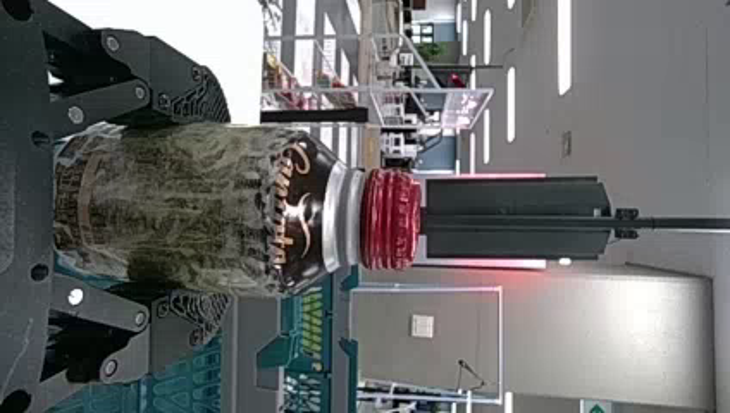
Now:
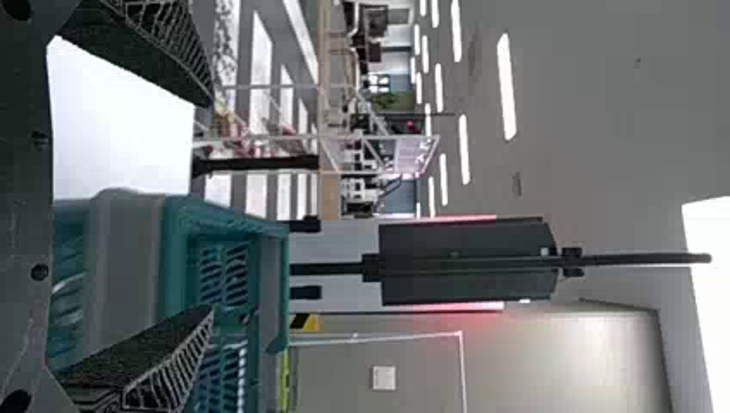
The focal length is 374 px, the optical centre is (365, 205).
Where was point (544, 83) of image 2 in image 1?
[609, 32]
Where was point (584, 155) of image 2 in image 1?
[647, 113]
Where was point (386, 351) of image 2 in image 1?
[426, 302]
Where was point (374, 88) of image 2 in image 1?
[417, 38]
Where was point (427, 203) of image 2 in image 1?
[468, 161]
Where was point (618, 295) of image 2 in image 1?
[670, 260]
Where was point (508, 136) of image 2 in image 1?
[562, 91]
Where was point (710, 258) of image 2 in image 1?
out of view
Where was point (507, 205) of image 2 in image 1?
[554, 165]
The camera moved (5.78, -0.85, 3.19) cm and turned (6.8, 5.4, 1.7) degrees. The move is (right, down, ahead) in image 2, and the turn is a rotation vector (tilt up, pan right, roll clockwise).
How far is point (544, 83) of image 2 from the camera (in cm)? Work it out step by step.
In image 1: (609, 32)
Lens distortion: small
Without the rotation = (609, 32) rotated by (-6.8, -5.4, -1.7) degrees = (548, 85)
Shift in x = 548 − 544 = 4 px, too small to triangulate
Depth by eye ≈ 361.9 cm
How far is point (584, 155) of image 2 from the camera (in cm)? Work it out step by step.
In image 1: (647, 113)
Lens distortion: small
Without the rotation = (647, 113) rotated by (-6.8, -5.4, -1.7) degrees = (588, 156)
Shift in x = 588 − 584 = 4 px, too small to triangulate
Depth by eye ≈ 290.0 cm
